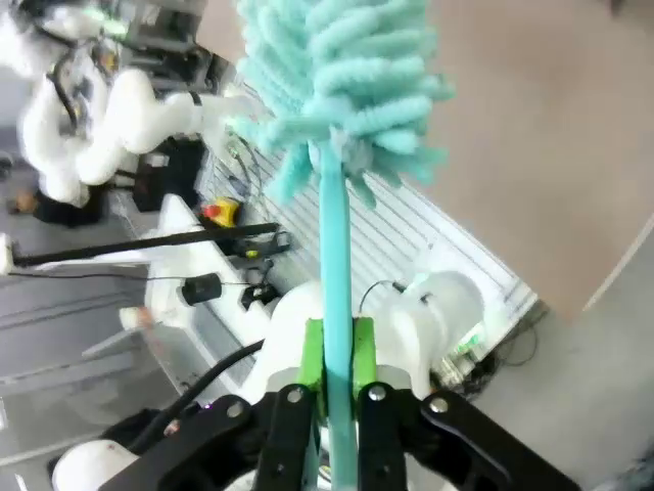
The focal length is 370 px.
From the camera, how far is point (x=240, y=29) (cm)? Tell me briefly. -> Close to 81 centimeters.
Has point (x=494, y=115) got more than 80 centimeters of space between it and the camera? Reply YES or NO. -> NO
How far back from the lens is point (x=192, y=355) (cm)? Answer in a sentence. -> That's 112 centimeters.
Could you figure out which of point (x=553, y=172) and point (x=100, y=365) is farther away? Answer in a sentence. -> The farther one is point (x=100, y=365).
